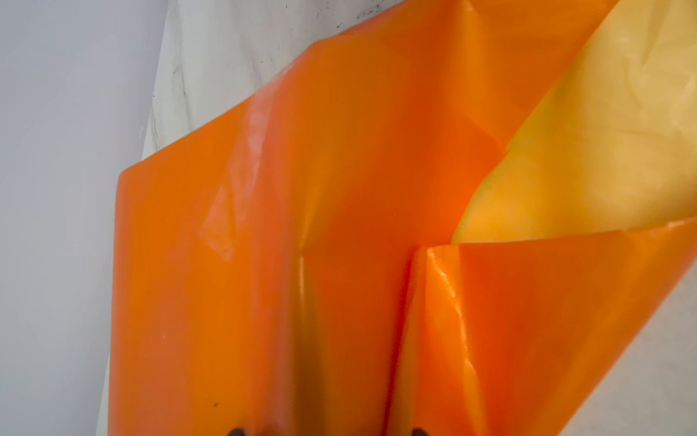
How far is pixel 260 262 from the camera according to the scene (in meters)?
0.096

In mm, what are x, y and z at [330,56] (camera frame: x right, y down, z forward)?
(-5, -37, 93)

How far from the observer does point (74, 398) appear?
0.342 m

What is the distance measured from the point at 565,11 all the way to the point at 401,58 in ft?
0.182

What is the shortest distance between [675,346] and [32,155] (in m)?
0.463

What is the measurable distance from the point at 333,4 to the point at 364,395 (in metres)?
0.219

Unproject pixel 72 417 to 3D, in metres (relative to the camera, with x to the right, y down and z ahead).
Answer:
(-0.284, 0.192, 0.340)

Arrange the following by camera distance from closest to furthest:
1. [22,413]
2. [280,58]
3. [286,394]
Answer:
1. [286,394]
2. [280,58]
3. [22,413]

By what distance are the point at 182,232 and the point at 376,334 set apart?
8.4cm

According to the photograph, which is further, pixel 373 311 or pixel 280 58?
pixel 280 58

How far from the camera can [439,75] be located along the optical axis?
0.373ft

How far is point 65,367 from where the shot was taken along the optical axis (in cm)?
34.0

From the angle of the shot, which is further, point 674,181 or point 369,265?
point 674,181

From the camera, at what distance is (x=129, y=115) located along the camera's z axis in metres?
0.393

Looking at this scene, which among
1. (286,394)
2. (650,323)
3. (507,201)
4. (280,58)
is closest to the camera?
(286,394)

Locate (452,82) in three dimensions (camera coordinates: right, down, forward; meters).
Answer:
(0.032, -0.039, 0.118)

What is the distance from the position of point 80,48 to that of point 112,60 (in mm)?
29

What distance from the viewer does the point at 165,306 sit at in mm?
127

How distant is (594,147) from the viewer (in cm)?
11.8

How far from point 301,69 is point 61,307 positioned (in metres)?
0.388

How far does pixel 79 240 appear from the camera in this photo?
1.165ft

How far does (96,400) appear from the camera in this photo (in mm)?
356

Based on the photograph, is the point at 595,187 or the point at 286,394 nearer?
the point at 286,394
